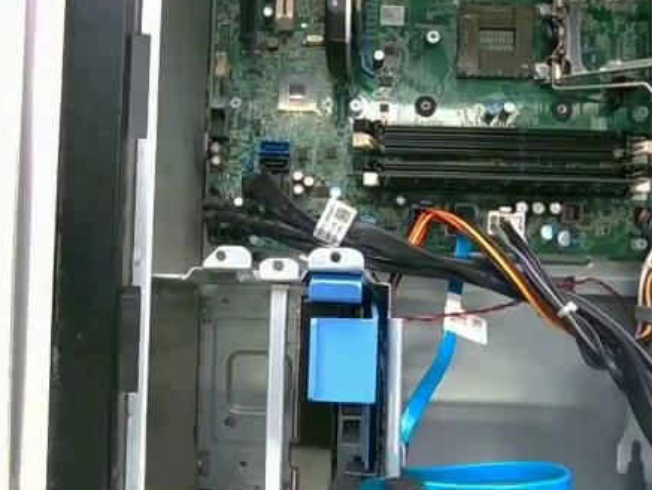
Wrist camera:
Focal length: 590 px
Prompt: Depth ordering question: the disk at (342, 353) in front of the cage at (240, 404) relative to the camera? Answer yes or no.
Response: yes

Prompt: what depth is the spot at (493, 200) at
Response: 0.318 metres

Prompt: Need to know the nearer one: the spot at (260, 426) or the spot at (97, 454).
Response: the spot at (97, 454)

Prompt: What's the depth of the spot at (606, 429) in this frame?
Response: 0.329 metres

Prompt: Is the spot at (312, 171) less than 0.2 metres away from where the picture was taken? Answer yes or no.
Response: no

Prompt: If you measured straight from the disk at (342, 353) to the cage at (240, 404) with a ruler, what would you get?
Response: 0.172 metres

